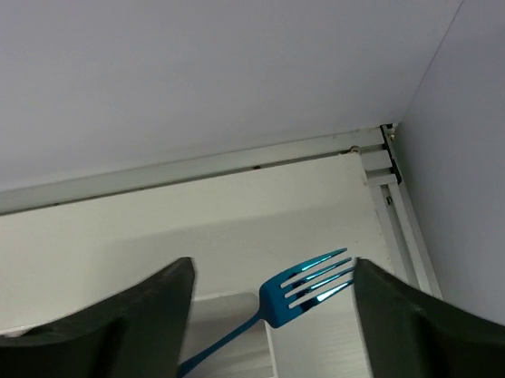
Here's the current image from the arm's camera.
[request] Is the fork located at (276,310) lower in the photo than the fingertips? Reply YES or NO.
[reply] YES
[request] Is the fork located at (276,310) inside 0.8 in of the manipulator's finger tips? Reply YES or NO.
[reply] NO
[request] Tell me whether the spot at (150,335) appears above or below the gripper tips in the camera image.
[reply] below
